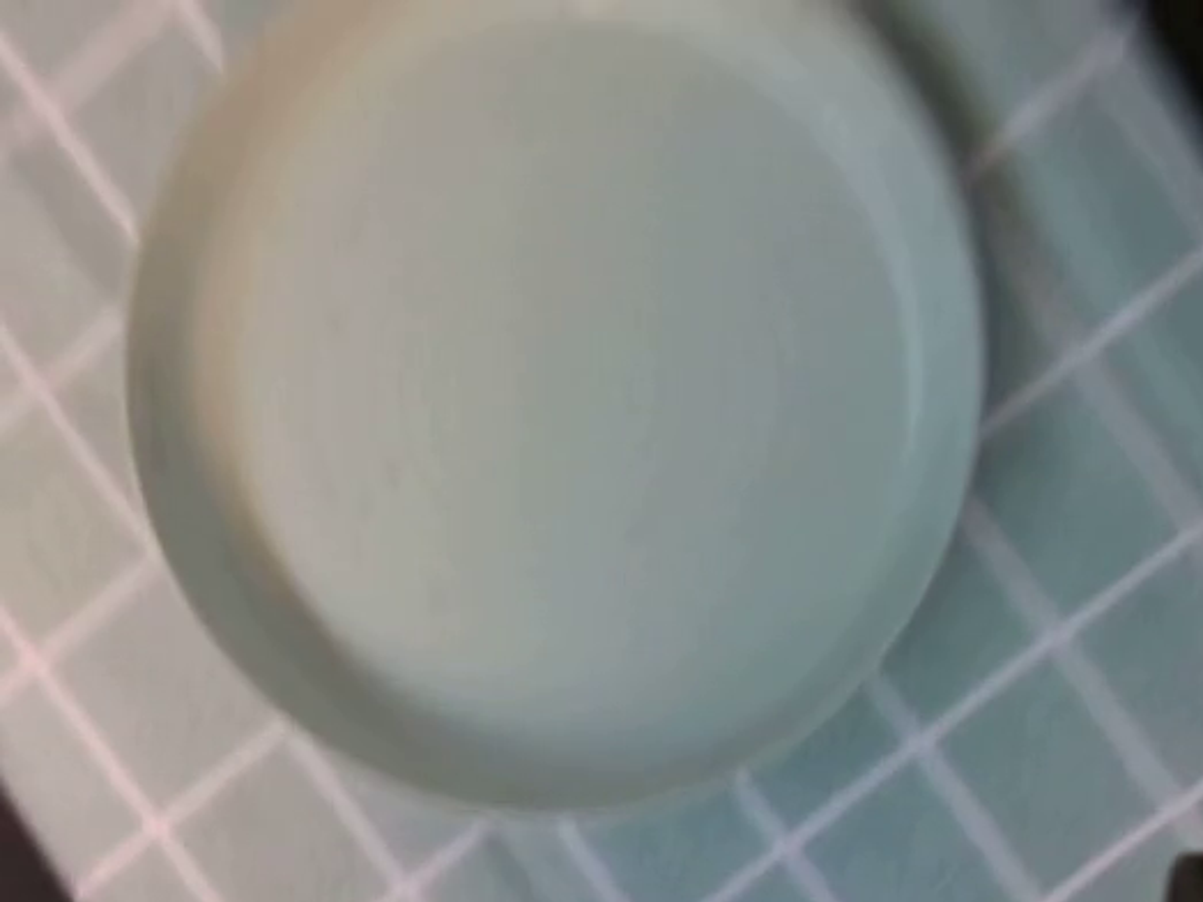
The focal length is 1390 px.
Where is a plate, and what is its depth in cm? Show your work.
Position in the image: (555, 334)
Edges: (129, 404), (978, 404)
Apparent span = 978 - 129 = 849 px
Actual span ~ 20.3 cm
Distance from the camera = focal length * actual span / apparent span = 1390 * 20.3 / 849 = 33.2 cm
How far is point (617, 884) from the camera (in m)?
0.34
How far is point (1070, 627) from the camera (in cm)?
32.8
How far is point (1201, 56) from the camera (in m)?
0.30
